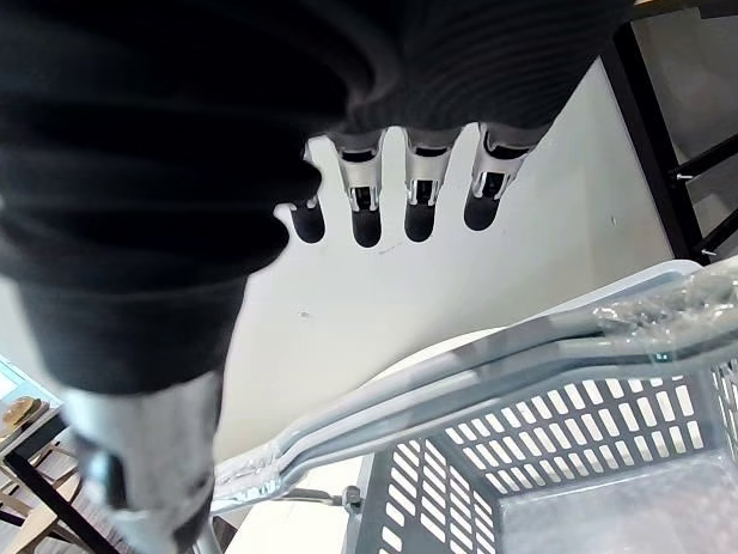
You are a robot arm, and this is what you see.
[request] Which is more close to camera, the spot at (433, 300) or the spot at (156, 403)? Reply in plain English.
[reply] It looks like the spot at (156, 403) is nearer.
[request] Which is more close to camera, the spot at (485, 505) or the spot at (391, 329)? Reply in plain English.
[reply] It looks like the spot at (485, 505) is nearer.
[request] Which is more close to camera, the spot at (406, 424) or the spot at (163, 438)? Reply in plain English.
[reply] It looks like the spot at (163, 438) is nearer.
[request] The spot at (199, 297) — depth? Reply in plain English.
[reply] The depth is 5.8 cm.
[request] Estimate, in the real 3D scene, the distance from the spot at (163, 438) to the spot at (156, 403). Reply in plain English.
[reply] I get 0.9 cm.
[request] What is the distance between the spot at (485, 505) and the spot at (433, 300), measured point to point? Reply in plain English.
[reply] approx 39.9 cm
